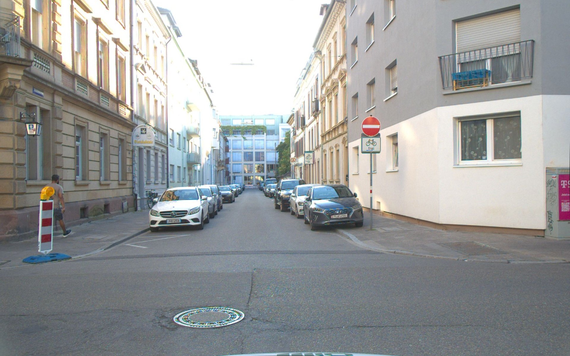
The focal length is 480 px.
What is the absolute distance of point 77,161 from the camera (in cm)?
1786

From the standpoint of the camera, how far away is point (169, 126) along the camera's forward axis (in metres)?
37.2

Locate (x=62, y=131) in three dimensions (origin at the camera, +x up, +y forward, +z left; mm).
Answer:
(1398, 16094, 7615)

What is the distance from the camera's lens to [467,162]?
533 inches

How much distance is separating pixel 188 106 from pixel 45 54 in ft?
112

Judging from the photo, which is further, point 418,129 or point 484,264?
point 418,129

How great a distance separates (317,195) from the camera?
18.0 meters

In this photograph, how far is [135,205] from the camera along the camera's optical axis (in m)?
26.0

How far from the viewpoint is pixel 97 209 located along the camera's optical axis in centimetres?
1964

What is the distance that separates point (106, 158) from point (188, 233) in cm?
851

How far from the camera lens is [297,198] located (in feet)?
73.3

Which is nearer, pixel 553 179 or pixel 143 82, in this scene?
pixel 553 179

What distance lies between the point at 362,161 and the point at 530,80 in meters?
11.9

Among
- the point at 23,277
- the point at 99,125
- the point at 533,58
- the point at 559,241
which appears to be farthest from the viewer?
the point at 99,125

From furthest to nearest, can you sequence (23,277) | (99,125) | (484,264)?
(99,125), (484,264), (23,277)

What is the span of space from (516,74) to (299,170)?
148 feet

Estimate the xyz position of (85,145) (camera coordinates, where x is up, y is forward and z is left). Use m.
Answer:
(1.09, 18.77, 8.01)

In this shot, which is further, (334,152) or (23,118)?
(334,152)

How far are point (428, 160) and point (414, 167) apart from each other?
1.26 metres

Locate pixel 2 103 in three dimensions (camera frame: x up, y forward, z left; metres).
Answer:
(1.79, 12.61, 7.55)

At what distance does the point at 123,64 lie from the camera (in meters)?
24.5

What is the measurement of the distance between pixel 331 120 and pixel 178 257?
2494cm

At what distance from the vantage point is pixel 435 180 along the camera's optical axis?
14043mm
